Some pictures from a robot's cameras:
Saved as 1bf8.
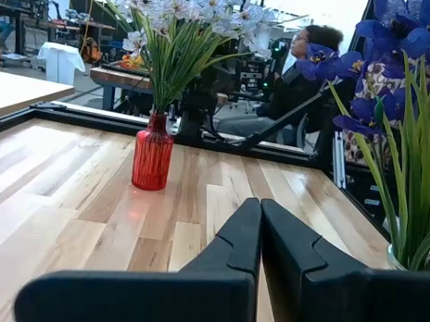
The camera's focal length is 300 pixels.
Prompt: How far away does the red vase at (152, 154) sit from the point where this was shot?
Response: around 488 mm

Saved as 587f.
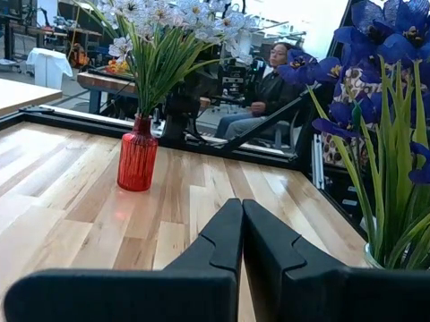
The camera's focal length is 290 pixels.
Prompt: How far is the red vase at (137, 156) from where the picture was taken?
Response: around 482 mm

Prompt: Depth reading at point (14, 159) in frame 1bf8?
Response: around 512 mm

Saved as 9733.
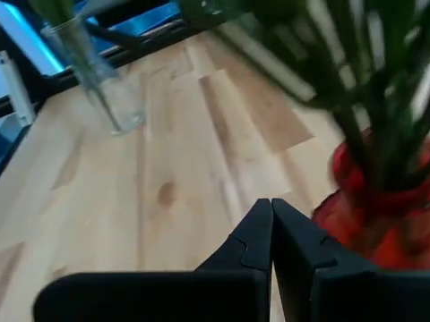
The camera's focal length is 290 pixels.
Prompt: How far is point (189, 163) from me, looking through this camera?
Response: around 313 mm

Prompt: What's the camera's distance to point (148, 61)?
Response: around 609 mm

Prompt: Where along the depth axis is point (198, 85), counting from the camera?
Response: around 441 mm

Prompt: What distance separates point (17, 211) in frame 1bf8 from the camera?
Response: around 390 mm

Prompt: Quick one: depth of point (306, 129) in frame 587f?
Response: around 776 mm

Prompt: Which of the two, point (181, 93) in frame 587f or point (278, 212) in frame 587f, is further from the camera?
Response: point (181, 93) in frame 587f

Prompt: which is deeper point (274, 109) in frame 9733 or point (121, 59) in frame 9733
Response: point (121, 59) in frame 9733

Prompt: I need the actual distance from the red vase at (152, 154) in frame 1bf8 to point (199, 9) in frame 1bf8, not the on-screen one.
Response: around 224 mm

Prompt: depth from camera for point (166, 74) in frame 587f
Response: around 436 mm

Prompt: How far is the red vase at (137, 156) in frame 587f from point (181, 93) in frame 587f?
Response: around 270 mm

